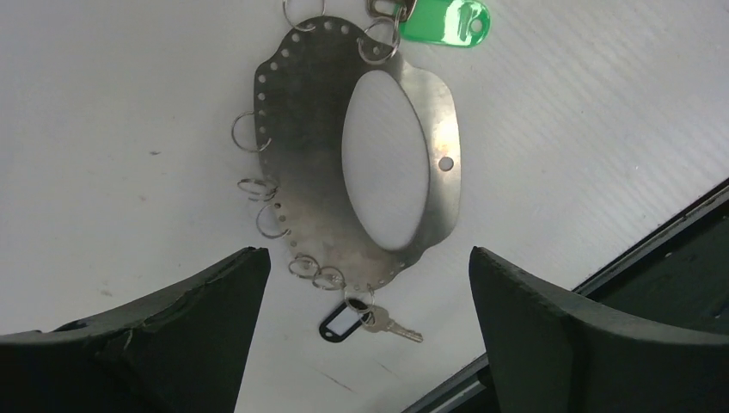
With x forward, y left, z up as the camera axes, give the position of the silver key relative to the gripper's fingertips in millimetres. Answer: (132, -10, -67)
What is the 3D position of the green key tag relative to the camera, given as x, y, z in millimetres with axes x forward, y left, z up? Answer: (189, -39, 95)
